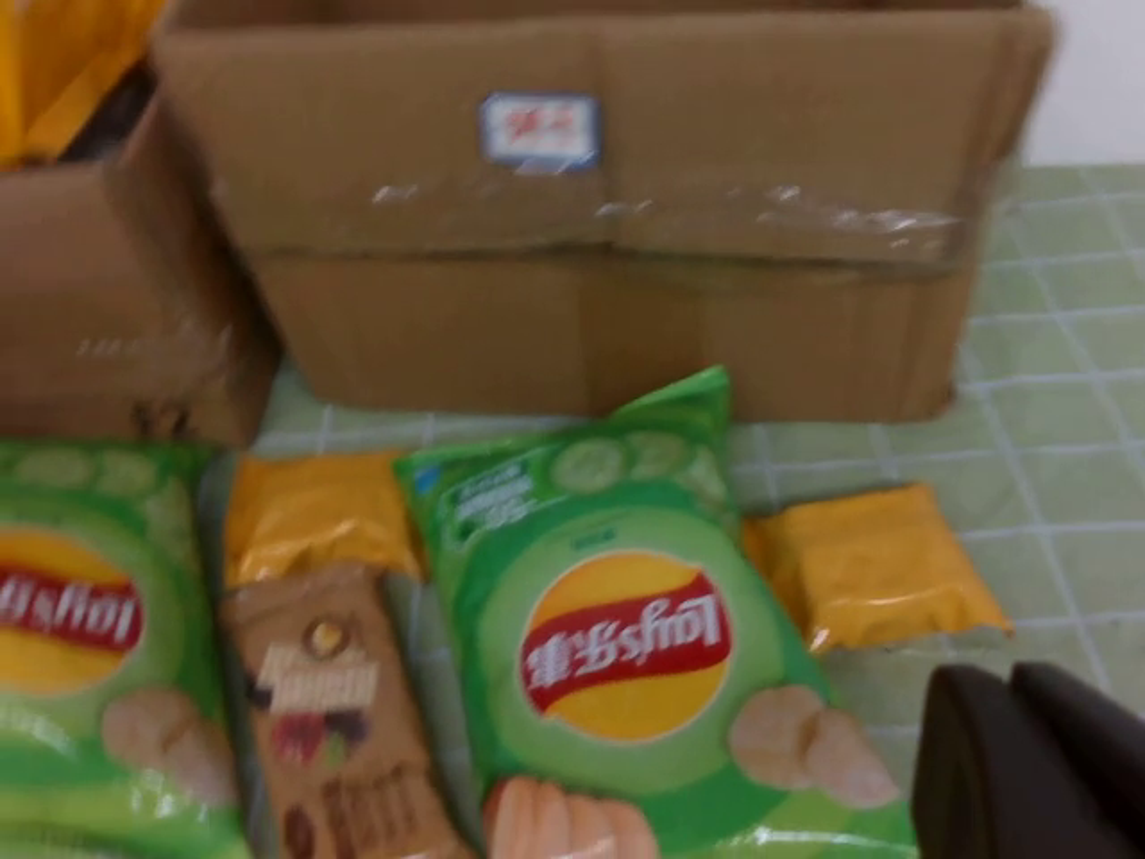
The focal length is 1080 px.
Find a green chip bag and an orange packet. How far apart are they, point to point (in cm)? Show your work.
Green chip bag: at (650, 705), depth: about 32.2 cm
Orange packet: at (868, 571), depth: about 38.2 cm
Offset in the image plane: about 8.8 cm
Depth offset = 38.2 - 32.2 = 6.0 cm
Distance = sqrt(offset in the image plane^2 + depth offset^2) = sqrt(8.8^2 + 6.0^2) = 10.7 cm
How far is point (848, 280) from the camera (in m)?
0.397
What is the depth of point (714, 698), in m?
0.322
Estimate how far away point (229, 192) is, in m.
0.393
